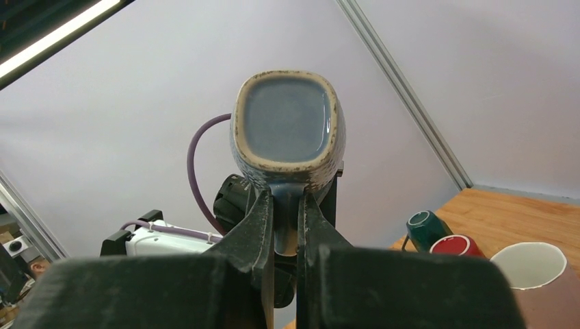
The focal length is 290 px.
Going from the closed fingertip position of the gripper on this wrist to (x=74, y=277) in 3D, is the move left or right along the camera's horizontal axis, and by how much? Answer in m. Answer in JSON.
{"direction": "left", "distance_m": 0.018}

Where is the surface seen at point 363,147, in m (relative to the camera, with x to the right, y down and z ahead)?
(0.220, -0.043, 0.843)

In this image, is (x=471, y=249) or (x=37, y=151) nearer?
(x=471, y=249)

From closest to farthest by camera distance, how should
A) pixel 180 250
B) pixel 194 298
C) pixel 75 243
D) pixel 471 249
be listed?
pixel 194 298 < pixel 180 250 < pixel 471 249 < pixel 75 243

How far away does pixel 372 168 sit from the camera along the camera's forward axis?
848 mm

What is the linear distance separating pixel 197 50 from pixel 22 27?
6.143ft

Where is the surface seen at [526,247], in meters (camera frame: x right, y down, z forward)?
(0.318, 0.112, 0.385)

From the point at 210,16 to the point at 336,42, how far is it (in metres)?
0.349

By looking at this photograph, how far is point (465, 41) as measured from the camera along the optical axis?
1.891ft

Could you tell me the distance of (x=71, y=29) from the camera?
211.6 cm

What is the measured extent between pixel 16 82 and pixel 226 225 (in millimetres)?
788

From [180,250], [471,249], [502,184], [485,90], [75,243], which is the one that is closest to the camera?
[180,250]

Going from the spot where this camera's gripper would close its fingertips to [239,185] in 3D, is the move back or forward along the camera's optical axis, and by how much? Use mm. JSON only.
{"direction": "forward", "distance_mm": 187}

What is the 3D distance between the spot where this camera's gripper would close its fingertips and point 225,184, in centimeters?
19.8

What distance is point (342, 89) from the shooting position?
82.9 centimetres

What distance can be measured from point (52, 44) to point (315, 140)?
8.937 ft

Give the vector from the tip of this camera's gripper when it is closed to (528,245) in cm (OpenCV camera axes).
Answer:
(32.5, 9.0, 23.4)

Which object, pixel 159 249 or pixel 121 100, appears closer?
pixel 159 249

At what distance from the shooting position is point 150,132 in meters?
0.782

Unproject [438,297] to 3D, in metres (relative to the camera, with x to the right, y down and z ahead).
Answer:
(0.016, 0.014, 0.031)

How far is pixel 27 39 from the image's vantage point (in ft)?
6.338

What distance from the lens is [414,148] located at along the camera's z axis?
0.858 m

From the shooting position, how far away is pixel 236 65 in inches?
31.29

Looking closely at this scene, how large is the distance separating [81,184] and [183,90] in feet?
1.207

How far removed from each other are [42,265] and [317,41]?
36.76 inches

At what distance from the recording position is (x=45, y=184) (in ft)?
2.501

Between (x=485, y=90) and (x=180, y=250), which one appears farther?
(x=485, y=90)
